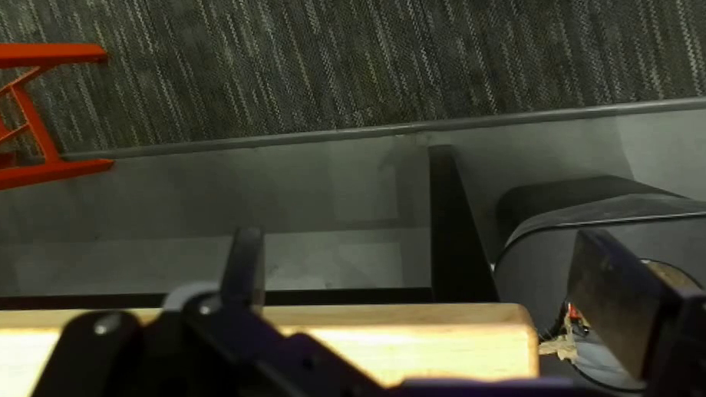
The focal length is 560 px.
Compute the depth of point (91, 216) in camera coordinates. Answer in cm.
146.1

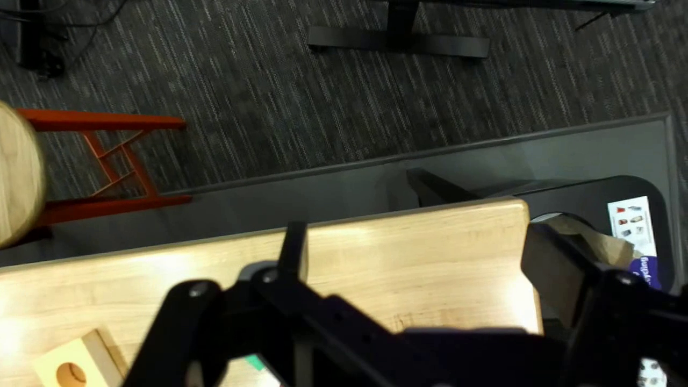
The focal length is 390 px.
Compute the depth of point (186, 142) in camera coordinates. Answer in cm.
144.7

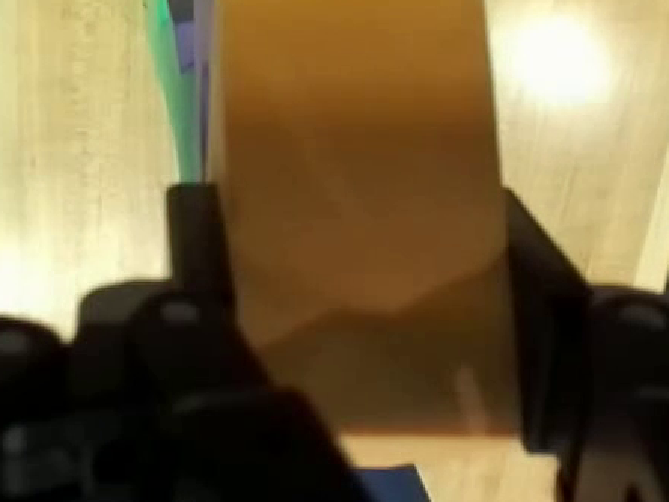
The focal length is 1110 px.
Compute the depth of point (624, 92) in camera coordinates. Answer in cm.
61.2

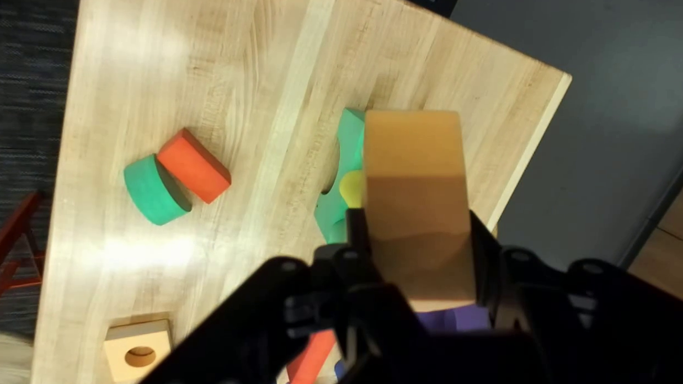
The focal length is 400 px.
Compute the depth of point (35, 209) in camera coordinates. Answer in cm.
126.6

